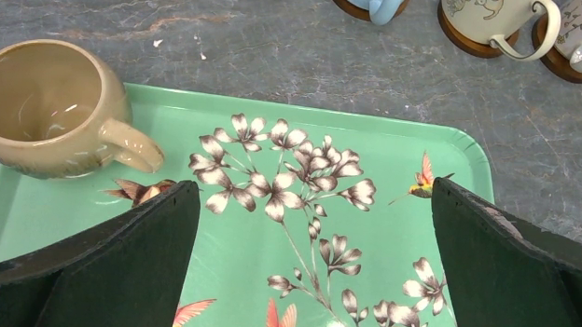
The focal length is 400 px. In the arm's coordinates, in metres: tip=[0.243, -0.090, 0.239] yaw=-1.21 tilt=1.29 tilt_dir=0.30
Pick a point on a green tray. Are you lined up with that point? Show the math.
Green tray: pixel (247, 261)
Going straight down, the gripper lands at: (257, 259)
Error right in the image: about -0.009 m
Error up in the image: about -0.001 m
Image right, in the arm's axes = (cos(yaw), sin(yaw)) = (cos(-1.21), sin(-1.21)) = (0.353, -0.936)
Image up, in the arm's axes = (-sin(yaw), cos(yaw)) = (0.936, 0.353)
Move = error right * image right + error up * image up = -0.009 * (0.353, -0.936) + (-0.001) * (0.936, 0.353) = (-0.004, 0.008) m
New position = tip + move = (0.243, -0.090) + (-0.004, 0.008) = (0.239, -0.082) m
Length of the move = sqrt((-0.004)^2 + 0.008^2) = 0.009 m
Lined up (within 0.02 m)? 0.009 < 0.02, so yes
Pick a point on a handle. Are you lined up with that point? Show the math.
Handle: pixel (140, 154)
Going straight down, the gripper lands at: (257, 259)
Error right in the image: about -0.097 m
Error up in the image: about 0.066 m
Image right, in the arm's axes = (cos(yaw), sin(yaw)) = (cos(-1.21), sin(-1.21)) = (0.353, -0.936)
Image up, in the arm's axes = (-sin(yaw), cos(yaw)) = (0.936, 0.353)
Move = error right * image right + error up * image up = -0.097 * (0.353, -0.936) + 0.066 * (0.936, 0.353) = (0.028, 0.114) m
New position = tip + move = (0.243, -0.090) + (0.028, 0.114) = (0.271, 0.024) m
Length of the move = sqrt(0.028^2 + 0.114^2) = 0.117 m
Lined up (within 0.02 m)? 0.117 >= 0.02, so no
